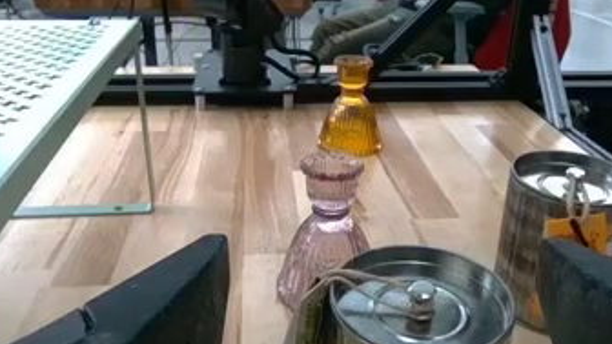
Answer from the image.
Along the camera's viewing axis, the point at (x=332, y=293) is ten inches out.
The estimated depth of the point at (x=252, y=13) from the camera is twenty-eight inches.
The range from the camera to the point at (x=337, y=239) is fifteen inches.
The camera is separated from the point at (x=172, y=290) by three inches.
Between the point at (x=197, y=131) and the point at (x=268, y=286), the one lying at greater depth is the point at (x=197, y=131).
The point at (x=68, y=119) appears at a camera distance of eleven inches.
